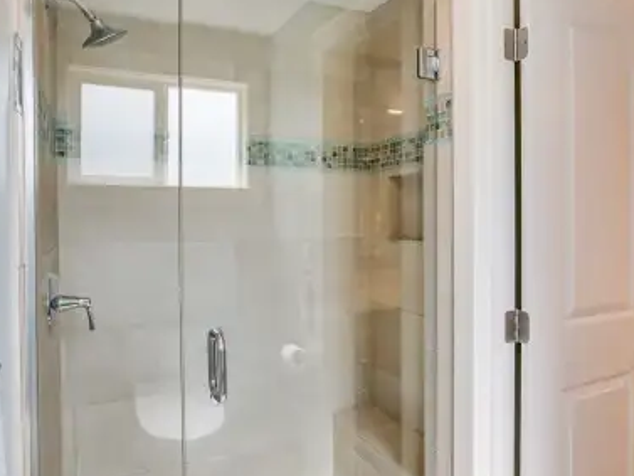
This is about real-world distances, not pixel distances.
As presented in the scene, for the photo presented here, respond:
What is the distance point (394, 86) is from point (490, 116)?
708mm

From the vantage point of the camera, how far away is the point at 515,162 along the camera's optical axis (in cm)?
153

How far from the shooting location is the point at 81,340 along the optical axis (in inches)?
87.3

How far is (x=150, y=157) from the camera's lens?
2329 mm

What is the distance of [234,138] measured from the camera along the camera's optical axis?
7.95 feet

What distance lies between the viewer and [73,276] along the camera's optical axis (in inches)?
85.9

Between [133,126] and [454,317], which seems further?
[133,126]

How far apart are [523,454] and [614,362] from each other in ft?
1.47

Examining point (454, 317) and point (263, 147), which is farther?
point (263, 147)

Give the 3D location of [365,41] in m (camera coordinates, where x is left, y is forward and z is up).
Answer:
(-0.21, 2.32, 0.84)

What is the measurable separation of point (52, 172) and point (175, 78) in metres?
0.63

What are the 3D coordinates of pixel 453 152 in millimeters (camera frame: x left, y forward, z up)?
(-419, 1627, 262)

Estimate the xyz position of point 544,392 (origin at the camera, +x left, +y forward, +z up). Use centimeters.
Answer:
(-66, 151, -45)

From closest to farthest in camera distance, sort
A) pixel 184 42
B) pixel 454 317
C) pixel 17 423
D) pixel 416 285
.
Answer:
pixel 17 423 → pixel 454 317 → pixel 416 285 → pixel 184 42

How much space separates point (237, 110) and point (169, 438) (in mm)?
1400

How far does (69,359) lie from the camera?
7.15ft

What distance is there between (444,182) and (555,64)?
47 cm

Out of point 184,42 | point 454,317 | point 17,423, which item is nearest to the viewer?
point 17,423

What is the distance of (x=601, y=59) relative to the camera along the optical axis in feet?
5.29

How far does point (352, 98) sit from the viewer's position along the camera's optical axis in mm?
2437

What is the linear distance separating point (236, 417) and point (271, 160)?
1134 millimetres

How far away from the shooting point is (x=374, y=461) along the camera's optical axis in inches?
89.7
